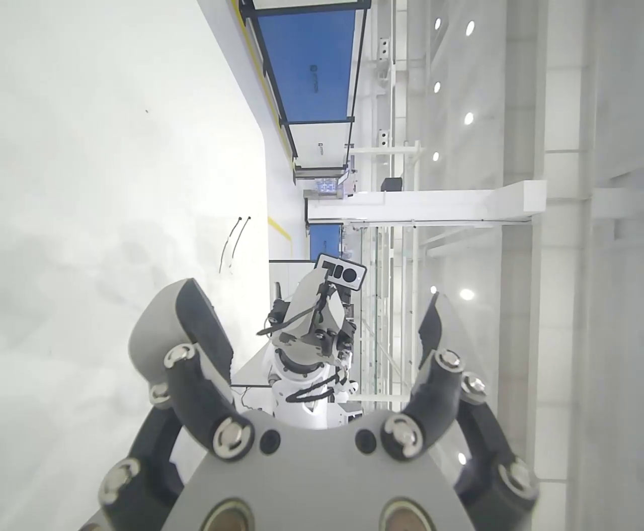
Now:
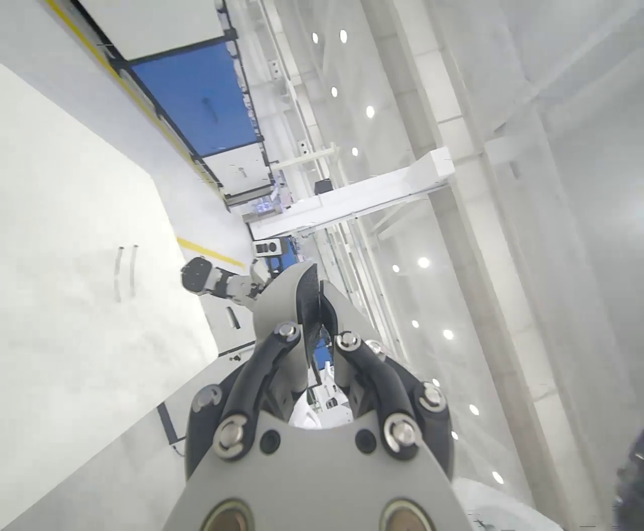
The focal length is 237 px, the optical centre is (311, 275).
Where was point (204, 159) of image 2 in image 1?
[290, 125]
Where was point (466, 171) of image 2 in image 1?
[558, 214]
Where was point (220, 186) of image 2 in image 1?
[295, 156]
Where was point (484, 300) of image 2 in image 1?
[523, 357]
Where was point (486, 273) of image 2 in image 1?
[539, 332]
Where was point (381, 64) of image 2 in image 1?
[501, 73]
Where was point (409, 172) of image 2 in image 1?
[491, 196]
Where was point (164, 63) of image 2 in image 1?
[286, 17]
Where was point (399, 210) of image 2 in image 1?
[464, 233]
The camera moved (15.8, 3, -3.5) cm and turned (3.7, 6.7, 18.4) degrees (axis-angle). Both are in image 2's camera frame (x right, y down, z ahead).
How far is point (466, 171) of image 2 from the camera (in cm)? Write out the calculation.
In image 1: (558, 214)
Lens distortion: too large to triangulate
Depth ≈ 228.4 cm
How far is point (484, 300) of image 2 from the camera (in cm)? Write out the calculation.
In image 1: (523, 357)
Lens distortion: too large to triangulate
Depth ≈ 269.0 cm
